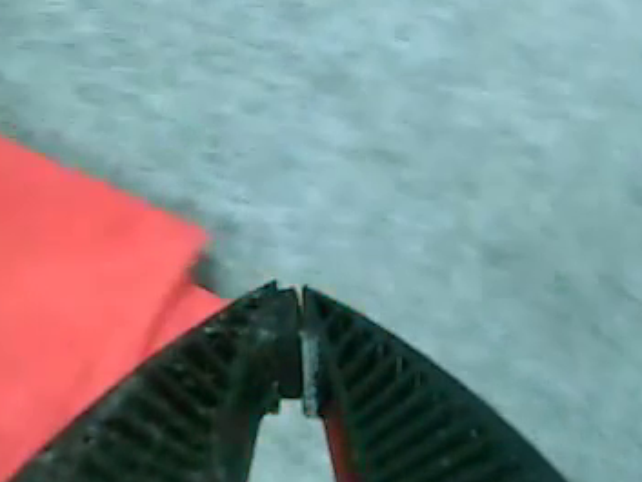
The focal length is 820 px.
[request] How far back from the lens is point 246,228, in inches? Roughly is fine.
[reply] 11 in
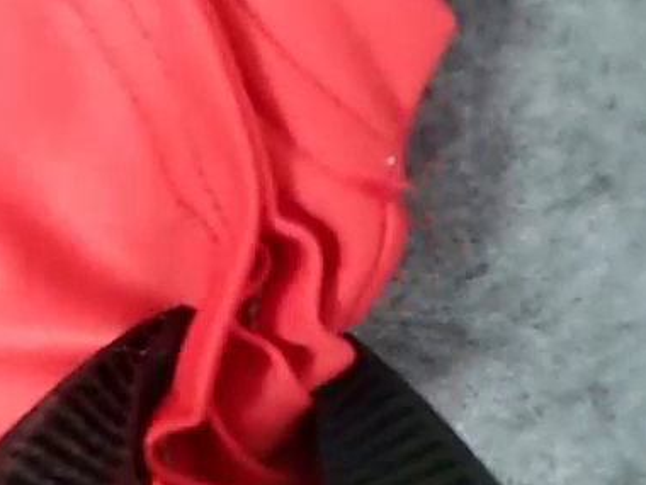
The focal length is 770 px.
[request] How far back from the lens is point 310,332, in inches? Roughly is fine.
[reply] 4 in
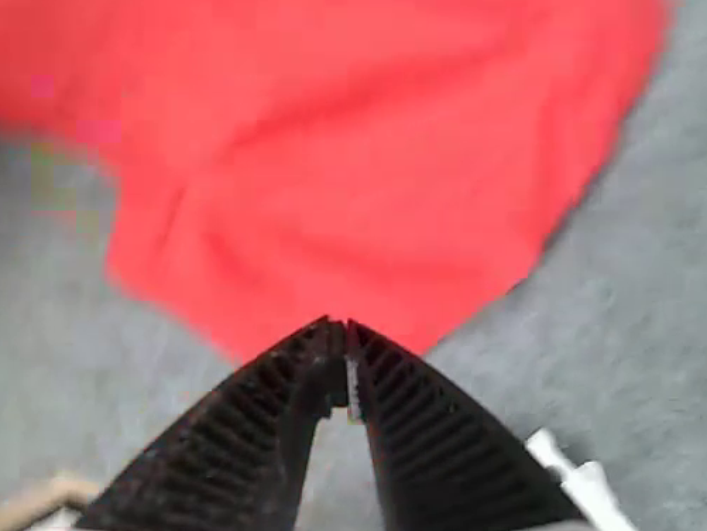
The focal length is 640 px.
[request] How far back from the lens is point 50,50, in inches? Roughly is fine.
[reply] 9 in
